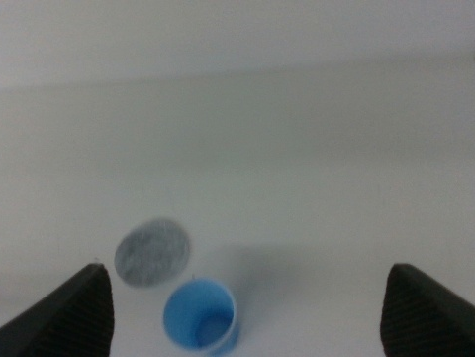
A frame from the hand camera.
- on the wrist cam picture how far up or down is the cup at (200,317) from where the fingers aim
(in centimetres)
- It's 22.2 cm down.
- How far must I push the gripper forward so the fingertips line up with the cup at (200,317)? (in centimetres)
- 28.7 cm.
- On which side, left or right, of the fingers is the cup at (200,317)?
- Hmm, left.
